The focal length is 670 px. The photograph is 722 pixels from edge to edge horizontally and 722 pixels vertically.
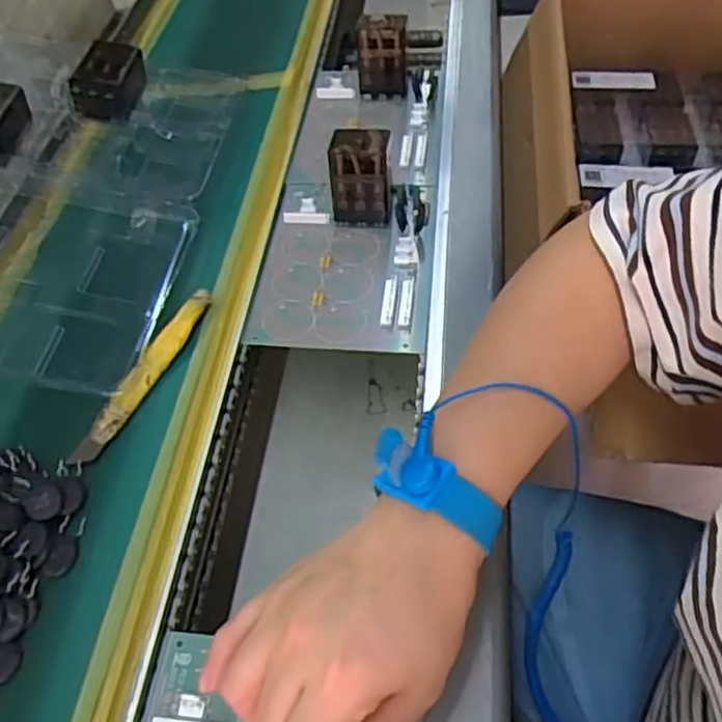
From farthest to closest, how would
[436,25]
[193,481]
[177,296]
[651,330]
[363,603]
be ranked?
[436,25] > [177,296] > [193,481] > [651,330] > [363,603]

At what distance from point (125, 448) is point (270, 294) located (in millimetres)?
152

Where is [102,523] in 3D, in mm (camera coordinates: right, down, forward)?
(-143, 90, 371)

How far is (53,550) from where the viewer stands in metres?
0.36

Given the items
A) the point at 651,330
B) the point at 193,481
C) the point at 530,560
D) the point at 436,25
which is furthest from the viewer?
the point at 436,25

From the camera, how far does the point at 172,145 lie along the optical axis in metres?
0.55

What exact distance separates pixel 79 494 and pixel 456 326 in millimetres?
251

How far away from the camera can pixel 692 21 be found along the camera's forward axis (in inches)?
27.08

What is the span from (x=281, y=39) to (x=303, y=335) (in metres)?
0.57

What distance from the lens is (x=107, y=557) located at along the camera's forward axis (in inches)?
14.15

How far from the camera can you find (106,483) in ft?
1.26

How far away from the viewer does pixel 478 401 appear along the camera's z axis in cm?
30.2

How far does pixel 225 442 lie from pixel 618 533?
309 millimetres

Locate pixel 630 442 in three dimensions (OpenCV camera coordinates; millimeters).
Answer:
(171, 52, 426)

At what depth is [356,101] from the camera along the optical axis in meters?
0.60

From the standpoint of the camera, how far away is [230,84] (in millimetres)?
594

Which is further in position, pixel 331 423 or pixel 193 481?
pixel 331 423

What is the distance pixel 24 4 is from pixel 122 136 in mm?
291

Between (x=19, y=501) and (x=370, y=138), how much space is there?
12.86 inches

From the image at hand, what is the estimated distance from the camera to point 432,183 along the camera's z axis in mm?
536

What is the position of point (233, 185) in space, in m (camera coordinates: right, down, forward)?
(-0.101, -0.140, 0.534)

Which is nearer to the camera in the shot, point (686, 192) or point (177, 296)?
point (686, 192)

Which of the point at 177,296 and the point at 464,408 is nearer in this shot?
the point at 464,408
